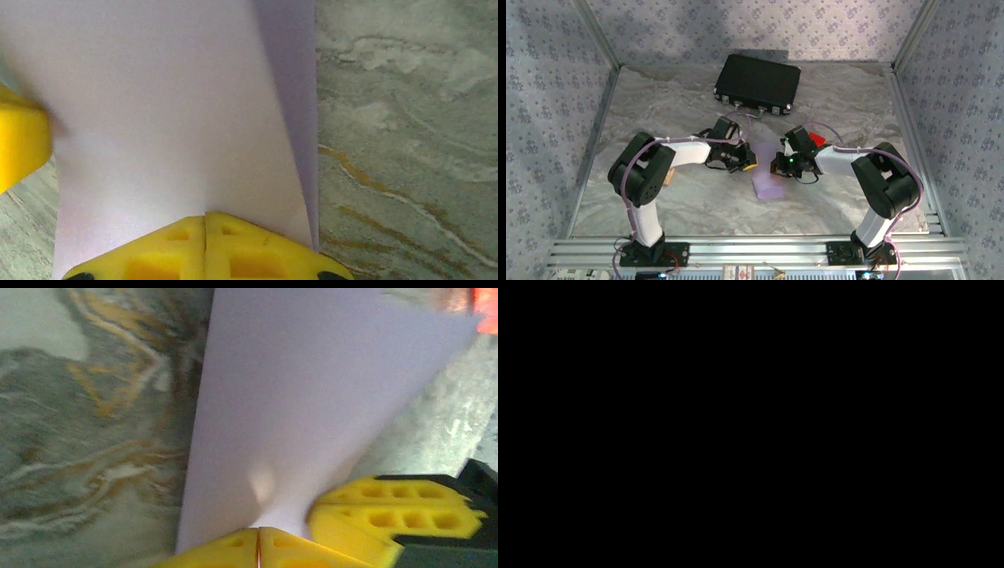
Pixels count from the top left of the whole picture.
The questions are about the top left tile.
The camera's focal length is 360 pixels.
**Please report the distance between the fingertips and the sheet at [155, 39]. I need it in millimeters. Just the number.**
51

